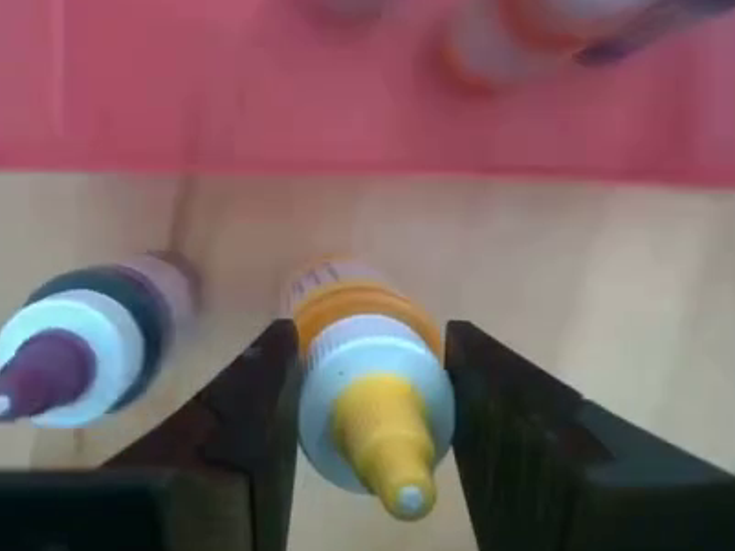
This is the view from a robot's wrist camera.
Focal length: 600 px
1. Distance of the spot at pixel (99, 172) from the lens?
19.8 cm
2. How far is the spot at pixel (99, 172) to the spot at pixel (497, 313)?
15.1 cm
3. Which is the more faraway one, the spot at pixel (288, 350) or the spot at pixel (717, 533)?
the spot at pixel (288, 350)
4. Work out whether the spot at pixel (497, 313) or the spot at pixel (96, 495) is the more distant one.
the spot at pixel (497, 313)
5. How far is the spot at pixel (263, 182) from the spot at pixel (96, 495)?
18.0 cm
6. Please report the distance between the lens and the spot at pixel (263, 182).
20.7 cm
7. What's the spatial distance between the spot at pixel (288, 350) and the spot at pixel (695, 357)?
20.2 cm
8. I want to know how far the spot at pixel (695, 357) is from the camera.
23.8 cm
